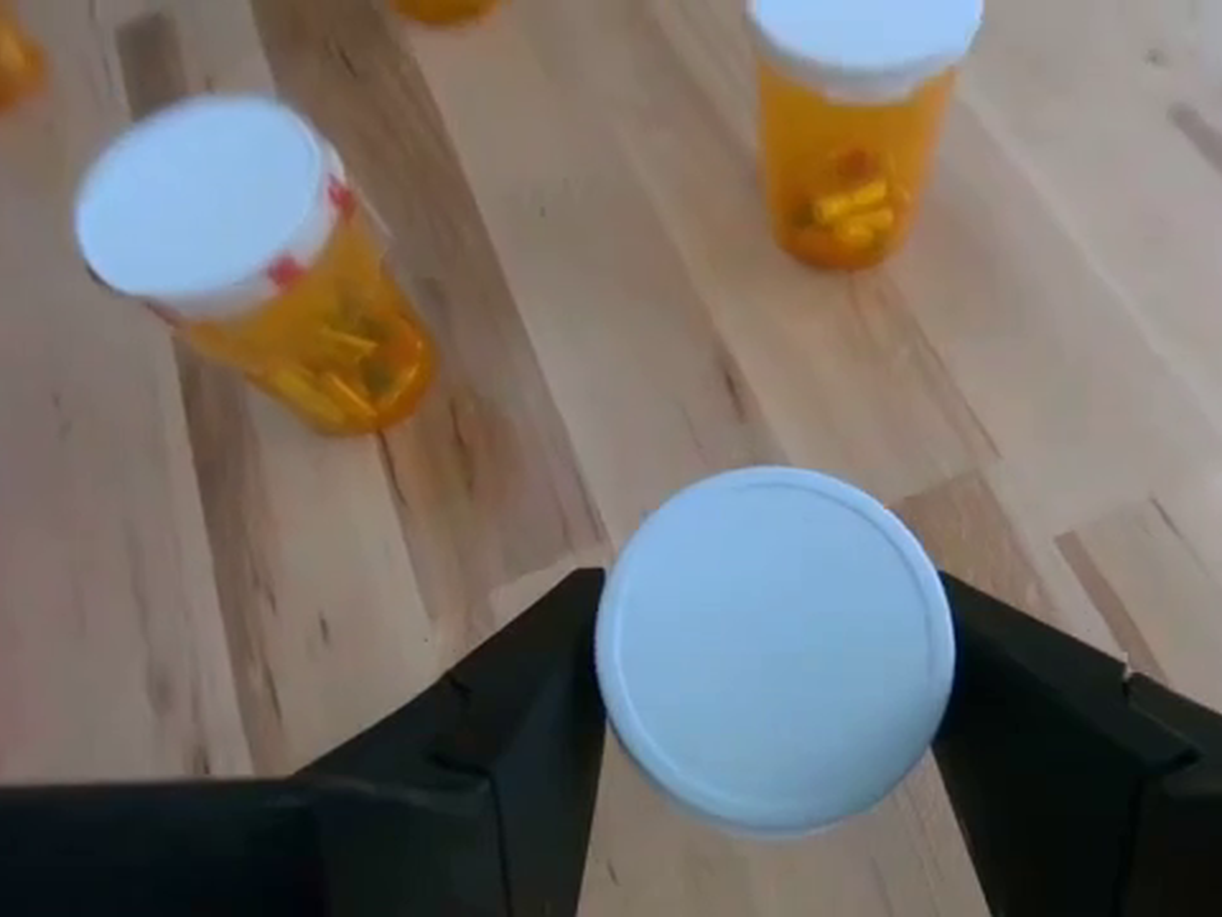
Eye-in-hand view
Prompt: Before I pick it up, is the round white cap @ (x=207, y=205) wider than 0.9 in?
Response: Yes

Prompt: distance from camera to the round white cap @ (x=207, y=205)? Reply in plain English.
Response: 5.8 in from the camera.

